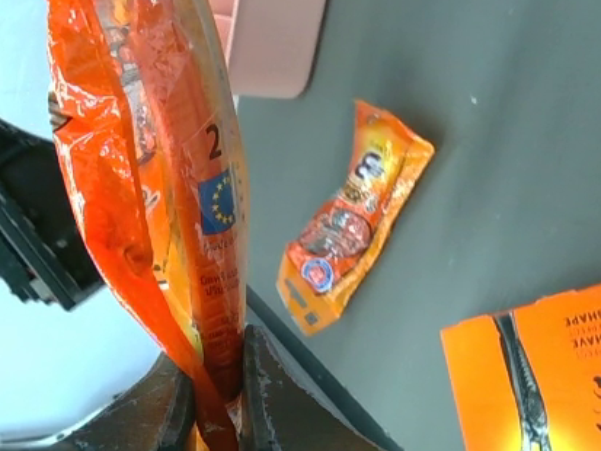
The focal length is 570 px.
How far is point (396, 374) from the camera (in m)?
0.388
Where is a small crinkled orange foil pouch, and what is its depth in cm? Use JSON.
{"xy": [146, 124], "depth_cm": 10.0}
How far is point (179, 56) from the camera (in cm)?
9.8
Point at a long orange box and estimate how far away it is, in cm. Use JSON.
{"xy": [560, 377], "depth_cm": 25.7}
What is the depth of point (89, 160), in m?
0.097
